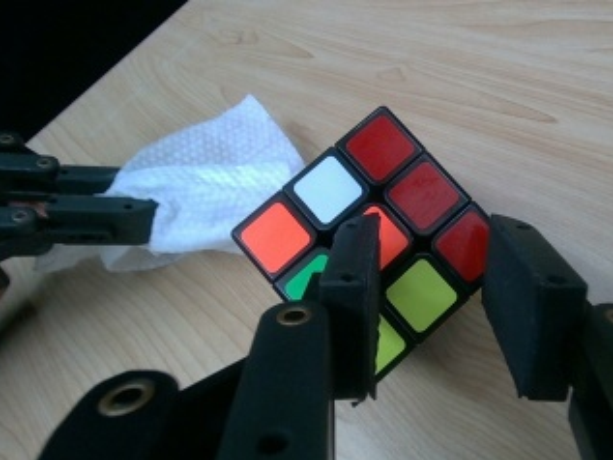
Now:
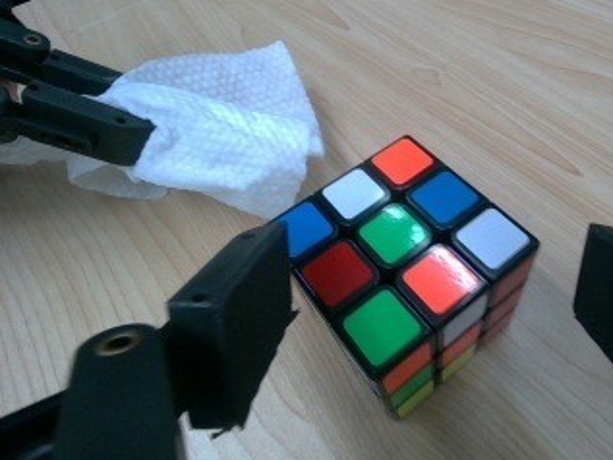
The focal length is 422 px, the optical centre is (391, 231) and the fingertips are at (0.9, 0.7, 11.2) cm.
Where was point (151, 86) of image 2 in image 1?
[146, 170]
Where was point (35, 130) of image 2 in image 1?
[64, 235]
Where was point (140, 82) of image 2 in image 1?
[136, 170]
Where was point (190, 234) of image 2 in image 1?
[215, 283]
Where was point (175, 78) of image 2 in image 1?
[166, 157]
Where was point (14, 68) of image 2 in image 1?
[36, 190]
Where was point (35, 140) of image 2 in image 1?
[68, 243]
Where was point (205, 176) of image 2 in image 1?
[209, 235]
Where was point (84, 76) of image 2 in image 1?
[90, 180]
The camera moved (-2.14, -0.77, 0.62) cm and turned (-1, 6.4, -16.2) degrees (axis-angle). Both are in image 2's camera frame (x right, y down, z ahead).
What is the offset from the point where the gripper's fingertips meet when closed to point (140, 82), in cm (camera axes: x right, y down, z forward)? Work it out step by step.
Same point in image 1: (136, 170)
Lens distortion: small
Without the rotation = (136, 170) rotated by (1, -6.4, 16.2) degrees = (97, 76)
Parallax in x = 97 − 140 = -43 px
Pixels from centre = 97 − 391 = -294 px
Depth = (focal length × move right − pixels from centre × move ahead) / parallax = (422 × (-2.14) − (-294) × 0.62) / (-43) = (-903.08 − (-182.28)) / (-43) = -720.8 / (-43) = 16.8 cm
Right of the camera = (x − centre x) × depth / focal length = (140 − 391) × 16.8 / 422 = -10.0 cm
Down from the camera = (y − centre y) × depth / focal length = (82 − 231) × 16.8 / 422 = -5.9 cm
From the fingertips = (right, down, depth) − fingertips = (-10.0, -5.9, 16.8) − (0.9, 0.7, 11.2) = (-10.9, -6.6, 5.6) cm
Is that point where the fingertips would close? no
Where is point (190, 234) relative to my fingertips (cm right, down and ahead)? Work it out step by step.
Same point in image 1: (215, 283)
Lens distortion: small
Without the rotation = (215, 283) rotated by (1, -6.4, 16.2) degrees = (150, 218)
Parallax in x = 150 − 190 = -40 px
Pixels from centre = 150 − 391 = -241 px
Depth = (focal length × move right − pixels from centre × move ahead) / parallax = (422 × (-2.14) − (-241) × 0.62) / (-40) = (-903.08 − (-149.42)) / (-40) = -753.66 / (-40) = 18.8 cm
Right of the camera = (x − centre x) × depth / focal length = (190 − 391) × 18.8 / 422 = -9.0 cm
Down from the camera = (y − centre y) × depth / focal length = (234 − 231) × 18.8 / 422 = 0.1 cm
From the fingertips = (right, down, depth) − fingertips = (-9.0, 0.1, 18.8) − (0.9, 0.7, 11.2) = (-9.9, -0.6, 7.6) cm
Is that point where the fingertips would close? no
